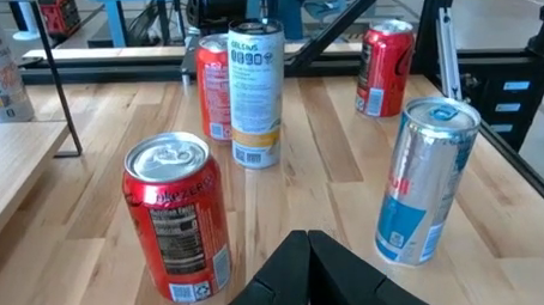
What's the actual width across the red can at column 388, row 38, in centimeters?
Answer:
6.3
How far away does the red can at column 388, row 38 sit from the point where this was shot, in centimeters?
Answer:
48.7
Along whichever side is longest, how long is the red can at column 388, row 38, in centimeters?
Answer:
12.7
